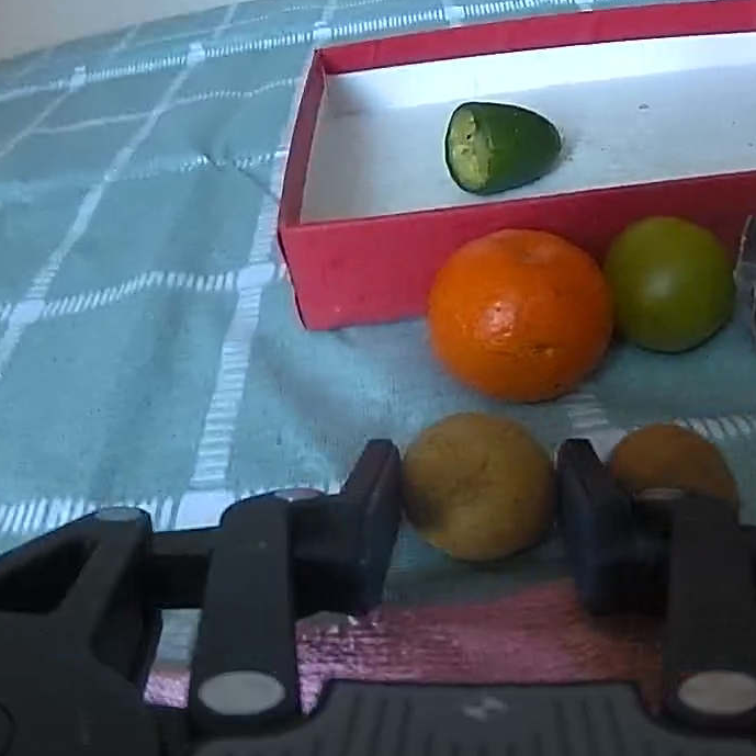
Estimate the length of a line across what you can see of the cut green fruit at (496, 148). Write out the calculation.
Physical span ≈ 4.4 cm
Edges: (443, 148), (563, 148)
Span in pixels = 563 - 443 = 120 px
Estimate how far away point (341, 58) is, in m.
0.370
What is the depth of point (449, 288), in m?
0.187
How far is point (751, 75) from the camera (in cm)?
37.2
